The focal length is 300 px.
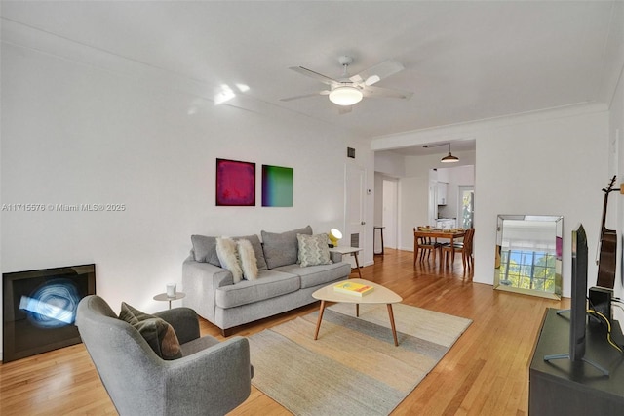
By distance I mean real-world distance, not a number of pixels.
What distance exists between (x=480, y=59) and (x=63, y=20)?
376 cm

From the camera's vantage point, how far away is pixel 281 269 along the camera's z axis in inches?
156

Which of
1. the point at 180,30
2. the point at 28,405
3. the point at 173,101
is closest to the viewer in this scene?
the point at 28,405

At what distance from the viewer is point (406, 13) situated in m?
2.25

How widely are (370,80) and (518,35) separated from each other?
4.28ft

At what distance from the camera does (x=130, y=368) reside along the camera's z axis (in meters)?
1.26

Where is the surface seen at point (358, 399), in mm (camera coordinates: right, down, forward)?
(316, 1309, 2035)

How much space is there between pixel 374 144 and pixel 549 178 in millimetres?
3116

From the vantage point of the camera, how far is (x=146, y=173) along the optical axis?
330 cm

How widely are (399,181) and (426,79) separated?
586cm

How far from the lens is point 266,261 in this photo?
4.02 meters

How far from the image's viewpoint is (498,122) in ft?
16.3

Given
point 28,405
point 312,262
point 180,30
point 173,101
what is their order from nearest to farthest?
1. point 28,405
2. point 180,30
3. point 173,101
4. point 312,262

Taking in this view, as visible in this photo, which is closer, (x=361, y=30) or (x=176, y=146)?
(x=361, y=30)

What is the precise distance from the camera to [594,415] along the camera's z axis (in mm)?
1135

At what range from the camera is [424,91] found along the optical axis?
3818 mm

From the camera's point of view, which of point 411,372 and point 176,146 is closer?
point 411,372

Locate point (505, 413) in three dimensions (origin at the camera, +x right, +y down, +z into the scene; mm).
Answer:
(1246, 1321, 1917)

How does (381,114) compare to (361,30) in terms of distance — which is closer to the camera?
(361,30)

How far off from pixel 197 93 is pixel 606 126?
560 cm

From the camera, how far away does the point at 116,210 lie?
3.09 m

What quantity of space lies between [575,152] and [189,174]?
5.44 meters

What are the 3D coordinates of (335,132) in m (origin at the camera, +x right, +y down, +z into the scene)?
(0.45, -1.43, 5.62)
